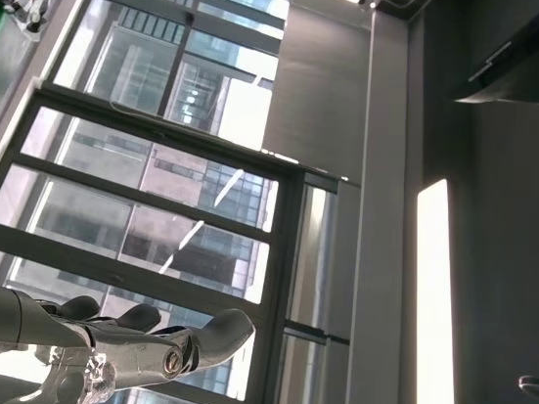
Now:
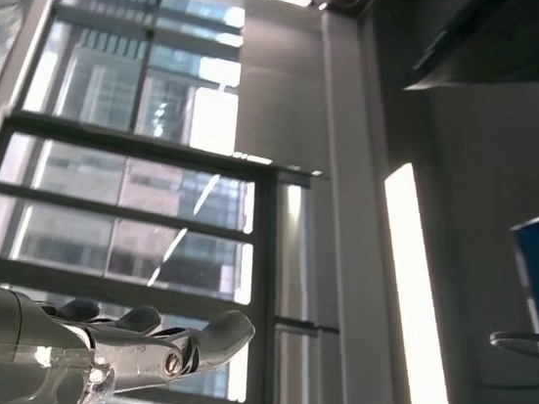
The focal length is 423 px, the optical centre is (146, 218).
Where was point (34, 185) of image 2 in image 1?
[58, 160]
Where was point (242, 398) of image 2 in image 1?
[241, 397]
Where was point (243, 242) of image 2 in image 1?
[260, 240]
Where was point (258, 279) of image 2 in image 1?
[272, 279]
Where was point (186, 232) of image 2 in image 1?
[203, 224]
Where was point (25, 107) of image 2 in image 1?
[56, 81]
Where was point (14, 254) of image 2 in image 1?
[31, 227]
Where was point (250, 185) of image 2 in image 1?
[275, 183]
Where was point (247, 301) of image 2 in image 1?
[258, 300]
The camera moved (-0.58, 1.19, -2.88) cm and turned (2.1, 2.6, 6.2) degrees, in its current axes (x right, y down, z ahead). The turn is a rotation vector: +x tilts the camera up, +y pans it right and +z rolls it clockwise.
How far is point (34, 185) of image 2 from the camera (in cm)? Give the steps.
In image 1: (58, 160)
Lens distortion: small
Corrected for the turn = (58, 160) rotated by (-2.1, -2.6, -6.2) degrees = (33, 186)
Shift in x = 33 - 34 = -1 px, too small to triangulate
Estimated depth ~ 282.3 cm
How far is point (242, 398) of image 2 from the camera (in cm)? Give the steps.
In image 1: (241, 397)
Lens distortion: small
Corrected for the turn = (241, 397) rotated by (-2.1, -2.6, -6.2) degrees = (242, 403)
Shift in y = 403 - 398 = 5 px, too small to triangulate
Estimated depth ~ 249.3 cm
